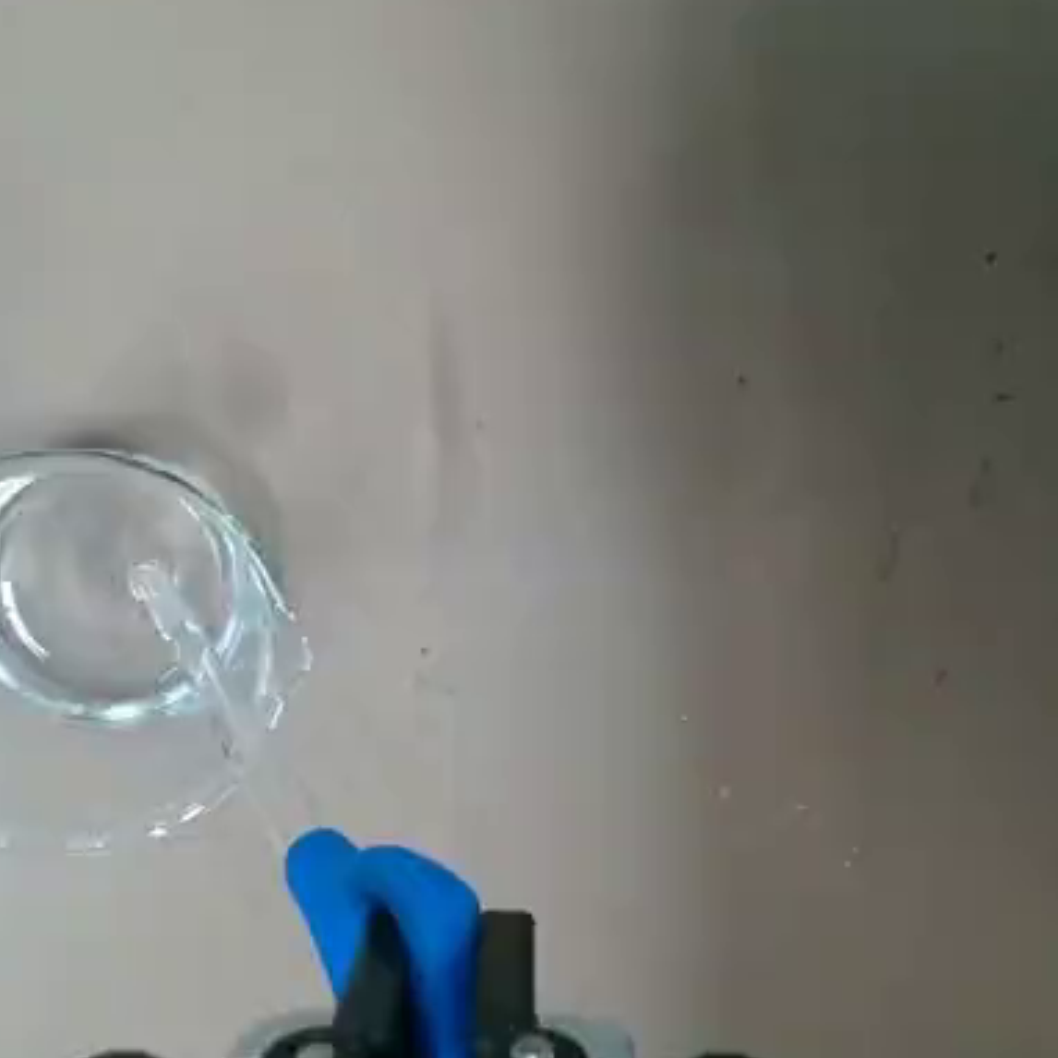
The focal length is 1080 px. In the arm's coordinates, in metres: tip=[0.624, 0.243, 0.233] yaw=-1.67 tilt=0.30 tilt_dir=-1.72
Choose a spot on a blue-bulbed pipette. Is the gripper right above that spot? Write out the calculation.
Blue-bulbed pipette: at (375, 893)
Going straight down, the gripper lands at: (298, 664)
Offset right in the picture ~ -0.011 m (as if seen from straight overhead; perspective puts the point's pixel right of the landing spot)
Offset up in the picture ~ 0.012 m (as if seen from straight overhead; perspective puts the point's pixel below the landing spot)
Picture right, in the arm's axes = (cos(yaw), sin(yaw)) = (cos(-1.67), sin(-1.67)) = (-0.099, -0.995)
Picture up, in the arm's axes = (-sin(yaw), cos(yaw)) = (0.995, -0.099)
Move = offset right * picture right + offset up * picture up = -0.011 * (-0.099, -0.995) + 0.012 * (0.995, -0.099) = (0.013, 0.010) m
Goal = tip + move = (0.624, 0.243) + (0.013, 0.010) = (0.637, 0.253) m
Distance to move = sqrt(0.013**2 + 0.010**2) = 0.016 m
Lined up (within 0.02 m)? 0.016 < 0.02, so yes
